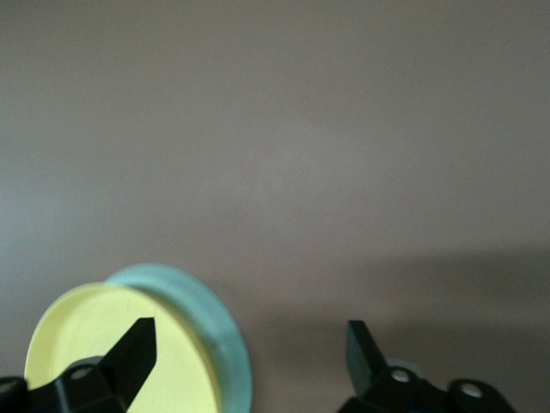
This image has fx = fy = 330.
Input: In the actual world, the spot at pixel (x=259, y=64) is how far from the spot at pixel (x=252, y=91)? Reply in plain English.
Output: Around 2.2 cm, point to point.
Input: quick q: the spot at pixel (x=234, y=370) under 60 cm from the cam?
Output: yep
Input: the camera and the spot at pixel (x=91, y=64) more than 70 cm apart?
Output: nope
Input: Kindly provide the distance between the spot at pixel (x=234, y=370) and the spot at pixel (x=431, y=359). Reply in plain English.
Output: Straight line: 14.1 cm.
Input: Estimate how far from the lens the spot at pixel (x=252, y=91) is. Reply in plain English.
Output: Depth: 26.5 cm.
